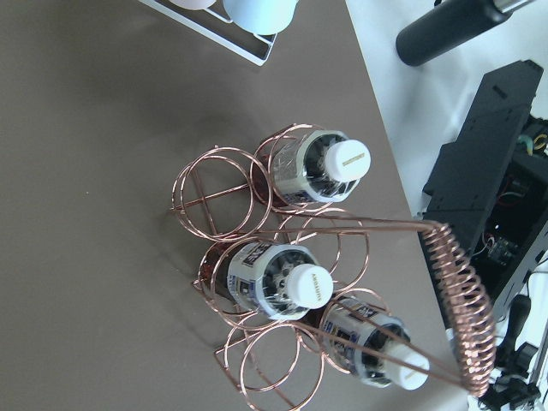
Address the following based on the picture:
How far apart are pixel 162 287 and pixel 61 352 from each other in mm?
117

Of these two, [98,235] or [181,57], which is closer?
[98,235]

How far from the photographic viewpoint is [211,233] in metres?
0.466

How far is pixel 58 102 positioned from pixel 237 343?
1.085 feet

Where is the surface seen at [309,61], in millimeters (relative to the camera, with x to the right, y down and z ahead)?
(45, -190, 515)

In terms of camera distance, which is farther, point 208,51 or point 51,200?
point 208,51

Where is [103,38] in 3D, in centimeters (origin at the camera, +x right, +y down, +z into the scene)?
(-18.4, -18.2, 42.8)

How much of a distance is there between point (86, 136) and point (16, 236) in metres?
0.122

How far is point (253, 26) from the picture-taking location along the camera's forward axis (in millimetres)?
404

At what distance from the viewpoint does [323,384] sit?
51.3 cm

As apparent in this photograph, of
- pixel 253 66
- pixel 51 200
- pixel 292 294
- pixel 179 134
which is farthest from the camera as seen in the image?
pixel 253 66

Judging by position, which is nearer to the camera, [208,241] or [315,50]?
[208,241]

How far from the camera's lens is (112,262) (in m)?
0.426

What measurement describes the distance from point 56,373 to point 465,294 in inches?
15.56

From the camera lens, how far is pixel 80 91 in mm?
418

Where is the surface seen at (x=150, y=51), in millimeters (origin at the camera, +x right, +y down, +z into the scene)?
(-139, -174, 445)

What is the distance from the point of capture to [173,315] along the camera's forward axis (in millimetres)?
448

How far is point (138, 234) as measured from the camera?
436 millimetres

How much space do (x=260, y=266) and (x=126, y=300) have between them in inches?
6.99

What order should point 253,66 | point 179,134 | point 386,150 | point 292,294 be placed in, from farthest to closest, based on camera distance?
point 386,150, point 253,66, point 179,134, point 292,294

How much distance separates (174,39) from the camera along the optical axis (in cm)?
45.5

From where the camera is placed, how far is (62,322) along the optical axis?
40.8cm

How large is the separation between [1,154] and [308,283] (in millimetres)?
326
